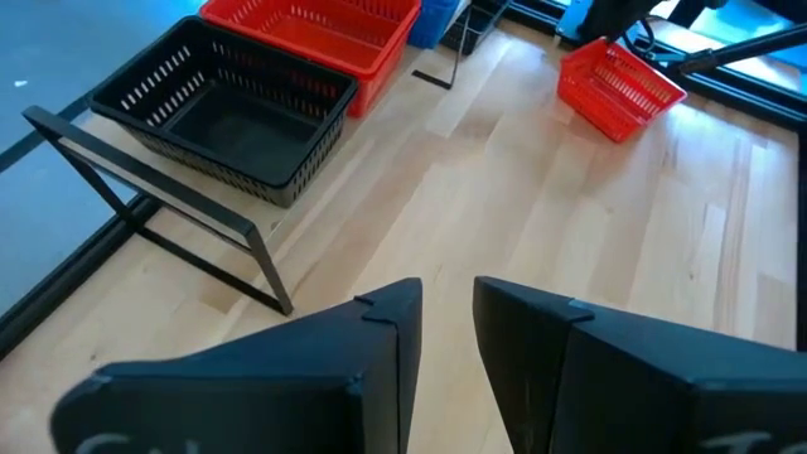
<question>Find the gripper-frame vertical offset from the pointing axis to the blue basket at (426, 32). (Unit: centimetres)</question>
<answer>That's 10.6 cm up, gripper frame.</answer>
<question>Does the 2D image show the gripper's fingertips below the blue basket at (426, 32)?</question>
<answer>Yes.</answer>
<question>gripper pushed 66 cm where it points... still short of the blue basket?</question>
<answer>no</answer>
